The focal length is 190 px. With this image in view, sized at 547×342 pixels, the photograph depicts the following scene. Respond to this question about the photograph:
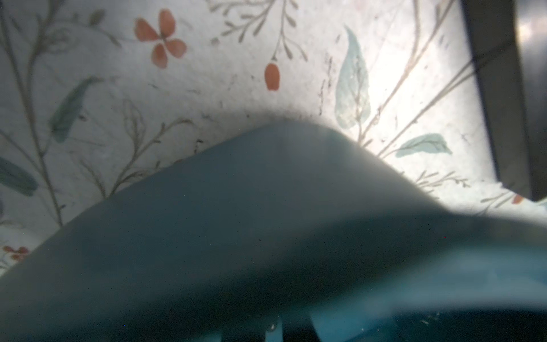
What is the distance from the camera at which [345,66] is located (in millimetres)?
67

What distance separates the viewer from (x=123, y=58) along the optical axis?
0.200 ft

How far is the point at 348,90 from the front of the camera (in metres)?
0.071

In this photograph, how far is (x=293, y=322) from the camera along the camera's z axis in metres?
0.061

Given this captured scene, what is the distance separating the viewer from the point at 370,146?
83 millimetres

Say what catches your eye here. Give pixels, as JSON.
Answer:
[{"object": "teal tray", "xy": [236, 207]}]

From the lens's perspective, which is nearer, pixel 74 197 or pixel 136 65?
pixel 136 65

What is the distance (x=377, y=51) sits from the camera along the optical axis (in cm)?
6.6

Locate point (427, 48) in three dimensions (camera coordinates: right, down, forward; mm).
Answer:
(53, -40, 66)

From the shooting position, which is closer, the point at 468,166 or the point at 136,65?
the point at 136,65

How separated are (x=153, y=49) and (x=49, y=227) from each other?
0.096m

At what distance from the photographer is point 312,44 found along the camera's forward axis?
0.208ft

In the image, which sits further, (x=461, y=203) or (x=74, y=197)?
(x=461, y=203)

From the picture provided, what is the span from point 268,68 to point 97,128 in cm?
6.6

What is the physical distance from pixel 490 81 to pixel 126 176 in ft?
0.473

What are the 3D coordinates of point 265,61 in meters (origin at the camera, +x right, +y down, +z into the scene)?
(-0.003, -0.035, 0.064)

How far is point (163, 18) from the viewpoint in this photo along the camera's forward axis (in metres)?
0.057
